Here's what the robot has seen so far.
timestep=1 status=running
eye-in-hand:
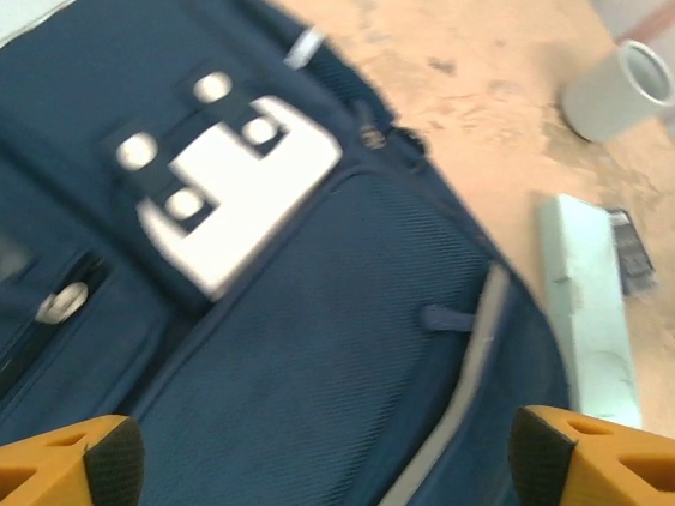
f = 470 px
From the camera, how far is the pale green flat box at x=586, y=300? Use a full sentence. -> The camera sees the pale green flat box at x=586, y=300 at a depth of 38.4 cm.
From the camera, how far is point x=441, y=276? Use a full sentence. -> The distance between the lens and point x=441, y=276 is 25.9 cm.
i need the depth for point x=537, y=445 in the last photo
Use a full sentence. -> The estimated depth of point x=537, y=445 in the last photo from the camera is 8.4 cm.
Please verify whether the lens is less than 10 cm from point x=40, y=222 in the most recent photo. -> no
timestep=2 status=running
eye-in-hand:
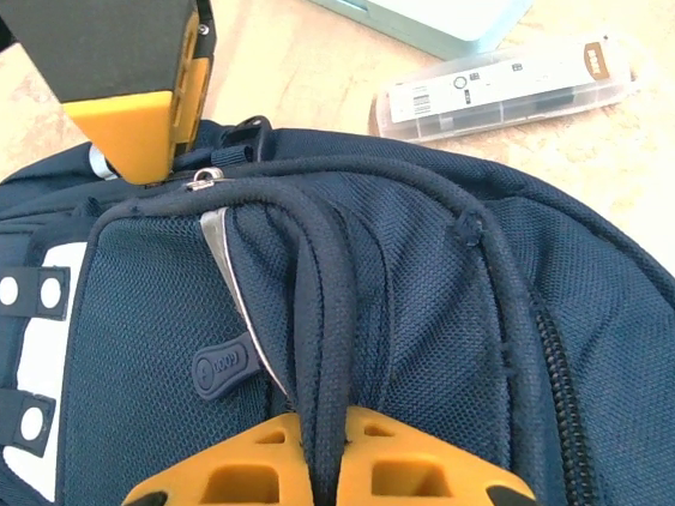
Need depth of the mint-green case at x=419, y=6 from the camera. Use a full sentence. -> The range from the camera to the mint-green case at x=419, y=6 is 28.4 cm.
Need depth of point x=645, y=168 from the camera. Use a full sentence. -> The distance between the lens and point x=645, y=168 is 23.8 cm.
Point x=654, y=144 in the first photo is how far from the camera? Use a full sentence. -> Point x=654, y=144 in the first photo sits 56.5 cm from the camera.
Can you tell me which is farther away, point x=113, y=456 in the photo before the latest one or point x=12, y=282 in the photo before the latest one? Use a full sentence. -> Ranking point x=113, y=456 in the photo before the latest one and point x=12, y=282 in the photo before the latest one by depth, the farther comes out as point x=12, y=282 in the photo before the latest one.
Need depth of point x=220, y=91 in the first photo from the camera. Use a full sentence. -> Point x=220, y=91 in the first photo lies at roughly 25.5 cm from the camera.
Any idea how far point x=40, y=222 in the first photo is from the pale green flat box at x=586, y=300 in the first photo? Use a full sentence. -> A string stretched from point x=40, y=222 in the first photo to the pale green flat box at x=586, y=300 in the first photo would measure 38.4 cm.
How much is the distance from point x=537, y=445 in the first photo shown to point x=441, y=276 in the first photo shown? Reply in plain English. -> Straight-line distance, point x=537, y=445 in the first photo shown to point x=441, y=276 in the first photo shown: 17.8 cm.
